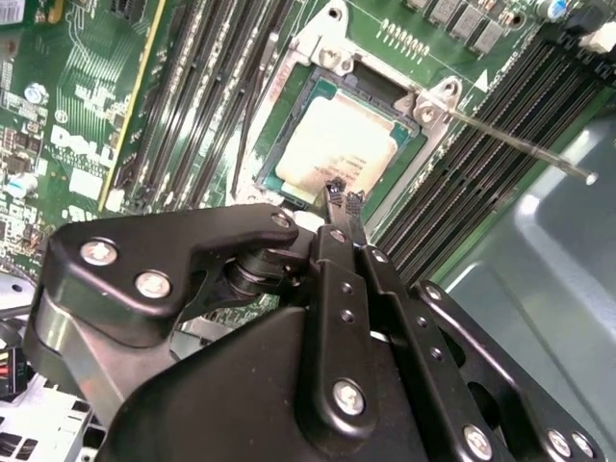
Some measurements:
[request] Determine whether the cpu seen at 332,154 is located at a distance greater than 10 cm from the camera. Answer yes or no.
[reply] Yes.
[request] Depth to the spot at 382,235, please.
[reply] Roughly 19.3 cm.
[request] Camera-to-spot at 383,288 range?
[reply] Roughly 11.0 cm.
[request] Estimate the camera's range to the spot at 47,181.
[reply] Roughly 17.5 cm.
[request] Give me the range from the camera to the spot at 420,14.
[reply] Roughly 14.2 cm.
